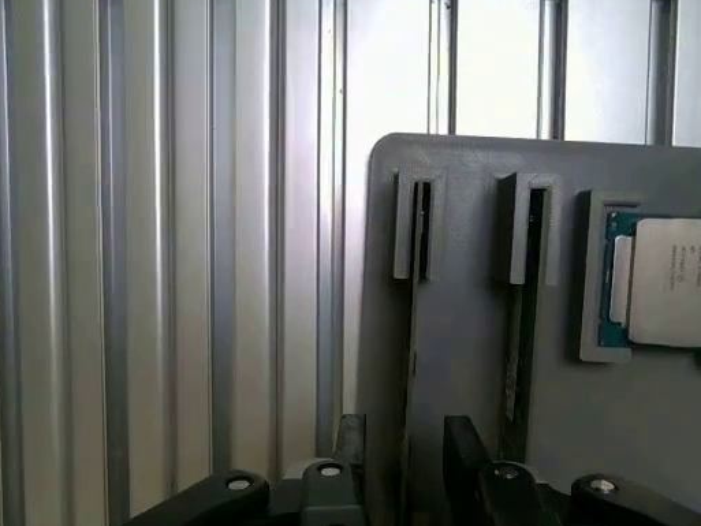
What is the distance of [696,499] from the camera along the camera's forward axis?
0.188 m

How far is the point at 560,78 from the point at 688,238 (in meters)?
0.072

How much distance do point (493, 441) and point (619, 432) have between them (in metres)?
0.045

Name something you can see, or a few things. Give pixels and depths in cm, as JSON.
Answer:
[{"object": "processor chip", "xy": [686, 283], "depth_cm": 17.3}, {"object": "grey holder", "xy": [637, 462], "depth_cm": 18.8}]

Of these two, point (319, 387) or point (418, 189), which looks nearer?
point (418, 189)

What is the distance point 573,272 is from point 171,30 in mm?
169

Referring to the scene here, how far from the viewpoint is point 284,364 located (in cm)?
19.8

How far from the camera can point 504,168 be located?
0.188 meters

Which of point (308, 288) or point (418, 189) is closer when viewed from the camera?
point (418, 189)

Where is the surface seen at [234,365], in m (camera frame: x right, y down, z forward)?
(-0.043, 0.038, 0.199)

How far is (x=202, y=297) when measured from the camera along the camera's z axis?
199 millimetres

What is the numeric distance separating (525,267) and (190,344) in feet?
0.400

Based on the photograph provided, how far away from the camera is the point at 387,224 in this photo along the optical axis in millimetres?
191

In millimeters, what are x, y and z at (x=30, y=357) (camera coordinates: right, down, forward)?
(-119, 35, 201)

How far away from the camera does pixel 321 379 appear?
0.199 metres

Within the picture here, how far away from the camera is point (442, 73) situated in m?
0.197

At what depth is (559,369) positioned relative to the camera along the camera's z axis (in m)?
0.188
